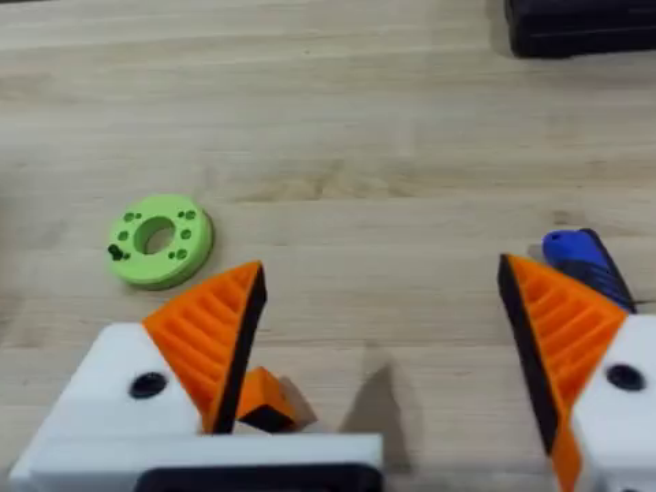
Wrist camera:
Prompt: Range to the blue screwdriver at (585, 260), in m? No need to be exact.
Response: 0.36 m

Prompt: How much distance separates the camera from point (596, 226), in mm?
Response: 404 mm

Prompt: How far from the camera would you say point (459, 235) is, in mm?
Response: 423 mm

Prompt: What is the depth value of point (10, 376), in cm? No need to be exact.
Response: 44 cm

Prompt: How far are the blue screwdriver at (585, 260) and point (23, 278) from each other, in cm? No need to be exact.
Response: 48 cm

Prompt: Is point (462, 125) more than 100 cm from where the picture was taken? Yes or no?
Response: no

